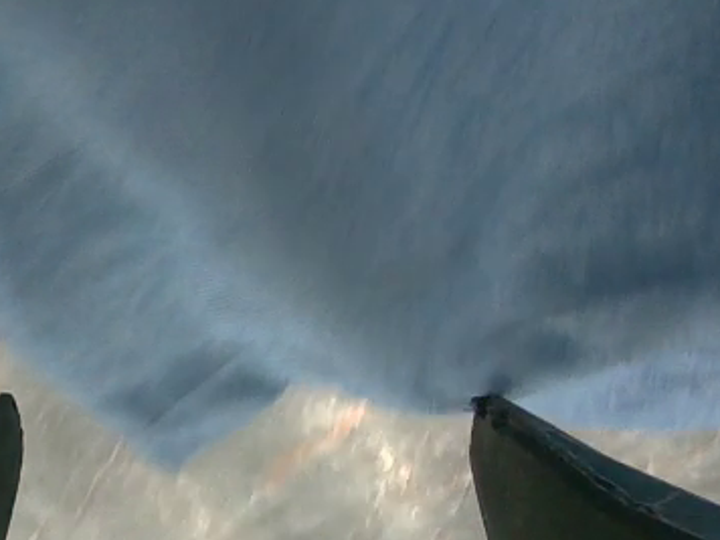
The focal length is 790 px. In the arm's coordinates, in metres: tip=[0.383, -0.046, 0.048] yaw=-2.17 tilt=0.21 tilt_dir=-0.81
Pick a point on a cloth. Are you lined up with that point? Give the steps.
Cloth: at (425, 130)
Where the gripper would land: (237, 330)
Offset right in the image: about 0.033 m
Offset up in the image: about 0.049 m
Image right, in the arm's axes = (cos(yaw), sin(yaw)) = (cos(-2.17), sin(-2.17)) = (-0.564, -0.826)
Image up, in the arm's axes = (-sin(yaw), cos(yaw)) = (0.826, -0.564)
Move = offset right * image right + offset up * image up = 0.033 * (-0.564, -0.826) + 0.049 * (0.826, -0.564) = (0.022, -0.055) m
New position = tip + move = (0.383, -0.046) + (0.022, -0.055) = (0.405, -0.101) m
Length of the move = sqrt(0.022^2 + (-0.055)^2) = 0.059 m
Lined up (within 0.02 m)? 0.059 >= 0.02, so no
